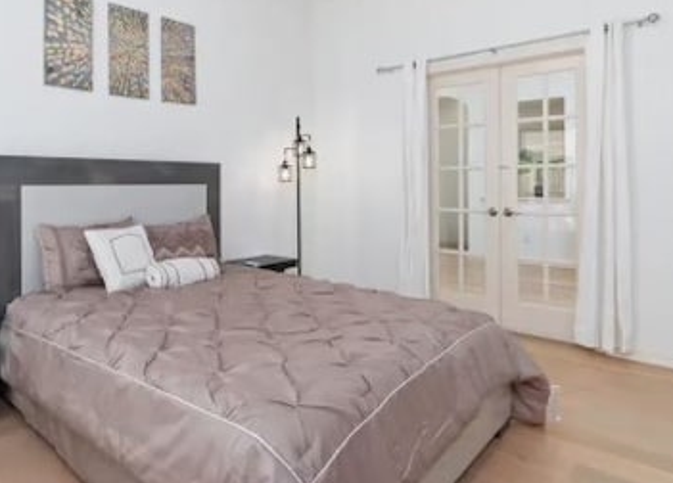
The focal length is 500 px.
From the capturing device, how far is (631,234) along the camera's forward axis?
3.47m

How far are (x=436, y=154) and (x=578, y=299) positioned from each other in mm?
1418

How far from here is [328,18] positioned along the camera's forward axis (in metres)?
4.51

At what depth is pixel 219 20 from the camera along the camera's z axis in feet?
11.9

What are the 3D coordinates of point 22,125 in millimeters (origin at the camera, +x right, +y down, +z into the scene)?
(-1775, -649, 2465)

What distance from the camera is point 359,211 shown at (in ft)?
15.0

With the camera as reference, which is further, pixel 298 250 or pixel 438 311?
pixel 298 250

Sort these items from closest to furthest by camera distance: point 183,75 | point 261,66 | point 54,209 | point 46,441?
point 46,441 → point 54,209 → point 183,75 → point 261,66

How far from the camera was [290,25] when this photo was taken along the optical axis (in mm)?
4344

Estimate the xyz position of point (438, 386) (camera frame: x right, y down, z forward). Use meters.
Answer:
(0.31, 0.47, 1.84)

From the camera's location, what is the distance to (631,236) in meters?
3.47

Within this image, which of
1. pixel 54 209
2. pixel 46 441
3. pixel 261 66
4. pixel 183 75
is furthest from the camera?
pixel 261 66

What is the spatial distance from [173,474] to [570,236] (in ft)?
10.5

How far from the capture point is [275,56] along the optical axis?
4202mm

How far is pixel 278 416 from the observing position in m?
1.34

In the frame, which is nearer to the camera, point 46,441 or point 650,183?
point 46,441

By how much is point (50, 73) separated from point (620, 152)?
347 cm

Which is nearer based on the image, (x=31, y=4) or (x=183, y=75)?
(x=31, y=4)

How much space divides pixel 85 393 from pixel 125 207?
1.54m

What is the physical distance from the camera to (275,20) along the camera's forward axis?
164 inches

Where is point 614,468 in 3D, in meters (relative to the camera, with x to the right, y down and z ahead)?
(1.04, 0.86, 2.30)

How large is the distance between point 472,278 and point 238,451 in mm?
3248

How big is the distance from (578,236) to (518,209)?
416 millimetres
